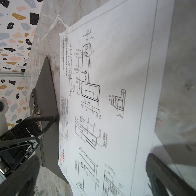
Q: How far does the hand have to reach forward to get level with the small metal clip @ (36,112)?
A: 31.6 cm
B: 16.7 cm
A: A: 31.6 cm
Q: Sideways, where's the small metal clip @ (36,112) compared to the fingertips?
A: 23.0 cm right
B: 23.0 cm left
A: B: 23.0 cm left
